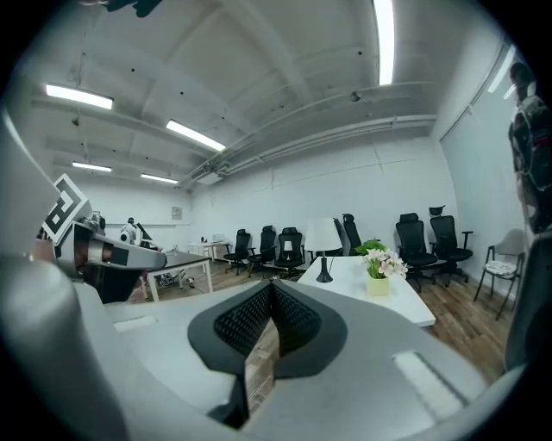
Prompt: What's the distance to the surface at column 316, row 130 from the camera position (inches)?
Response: 98.5 in

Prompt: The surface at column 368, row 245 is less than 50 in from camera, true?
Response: yep

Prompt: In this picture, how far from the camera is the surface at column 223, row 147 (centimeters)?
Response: 238.1 cm

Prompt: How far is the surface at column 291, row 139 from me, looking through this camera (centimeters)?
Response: 279.9 cm

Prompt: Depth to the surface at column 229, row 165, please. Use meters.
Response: 3.386 m

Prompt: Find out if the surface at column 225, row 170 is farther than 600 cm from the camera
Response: nope

